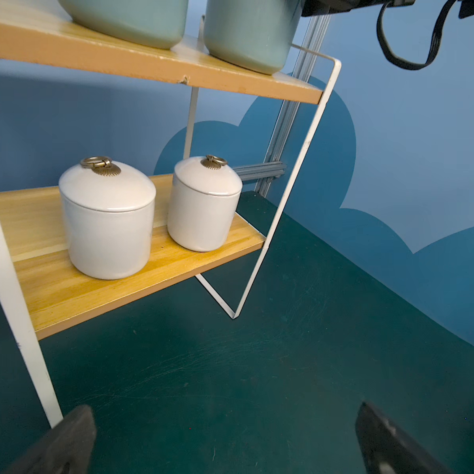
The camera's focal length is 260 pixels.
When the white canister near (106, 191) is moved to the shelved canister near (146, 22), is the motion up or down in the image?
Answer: up
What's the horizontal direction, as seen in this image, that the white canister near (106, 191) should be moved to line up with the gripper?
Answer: right
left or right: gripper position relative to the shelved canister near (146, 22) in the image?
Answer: right
